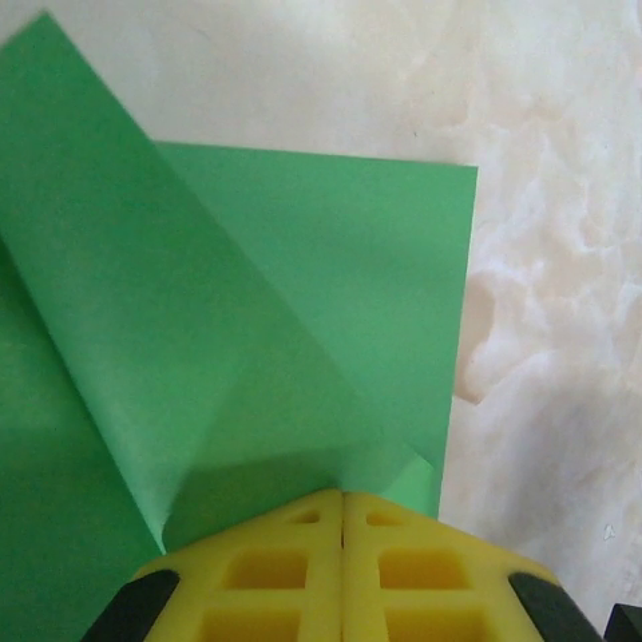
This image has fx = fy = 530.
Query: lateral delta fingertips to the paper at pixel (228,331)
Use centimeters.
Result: 1.6 left
